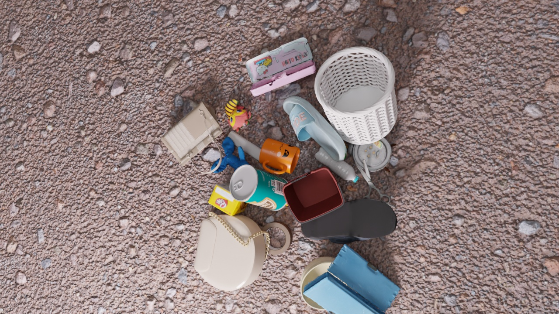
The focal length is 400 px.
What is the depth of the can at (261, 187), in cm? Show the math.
Edges: (229, 185), (286, 201)
True size ≈ 16.5 cm
Size in pixels = sqrt((286 - 229)^2 + (201 - 185)^2) = 59 px
Depth = focal length * true size / size in pixels = 400 * 16.5 / 59 = 111.9 cm
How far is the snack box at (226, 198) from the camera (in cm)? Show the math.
Edges: (212, 191), (244, 210)
True size ≈ 10.7 cm
Size in pixels = sqrt((244 - 212)^2 + (210 - 191)^2) = 37 px
Depth = focal length * true size / size in pixels = 400 * 10.7 / 37 = 115.7 cm
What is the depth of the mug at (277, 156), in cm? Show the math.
Edges: (260, 151), (297, 163)
True size ≈ 11.0 cm
Size in pixels = sqrt((297 - 260)^2 + (163 - 151)^2) = 39 px
Depth = focal length * true size / size in pixels = 400 * 11.0 / 39 = 112.8 cm
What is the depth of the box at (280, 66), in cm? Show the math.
Edges: (250, 78), (312, 53)
True size ≈ 19.3 cm
Size in pixels = sqrt((312 - 250)^2 + (78 - 53)^2) = 67 px
Depth = focal length * true size / size in pixels = 400 * 19.3 / 67 = 115.2 cm
